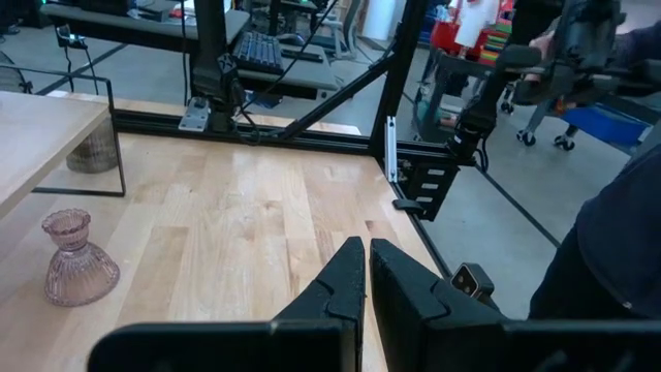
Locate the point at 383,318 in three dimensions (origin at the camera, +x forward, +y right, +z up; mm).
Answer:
(87, 13, -34)

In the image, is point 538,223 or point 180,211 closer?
point 180,211

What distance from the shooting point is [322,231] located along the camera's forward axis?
1.763 ft

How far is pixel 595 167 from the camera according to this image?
3.75 meters

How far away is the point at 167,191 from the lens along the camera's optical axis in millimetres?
544

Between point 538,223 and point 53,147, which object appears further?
point 538,223

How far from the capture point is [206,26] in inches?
23.12

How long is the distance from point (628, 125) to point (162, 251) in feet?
13.45

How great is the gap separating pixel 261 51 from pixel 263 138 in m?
0.48

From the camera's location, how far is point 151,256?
0.43 meters

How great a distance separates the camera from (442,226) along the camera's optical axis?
2239 mm

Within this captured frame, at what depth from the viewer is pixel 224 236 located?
48.6cm

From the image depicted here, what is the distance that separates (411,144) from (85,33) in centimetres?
91.0

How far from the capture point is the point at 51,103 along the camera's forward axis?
15.97 inches

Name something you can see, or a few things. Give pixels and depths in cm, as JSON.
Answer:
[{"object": "pink holder", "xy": [75, 257], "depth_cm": 34.7}]

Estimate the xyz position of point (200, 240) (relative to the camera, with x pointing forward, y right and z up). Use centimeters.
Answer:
(46.8, -18.6, -7.1)

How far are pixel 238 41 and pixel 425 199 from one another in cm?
78.8
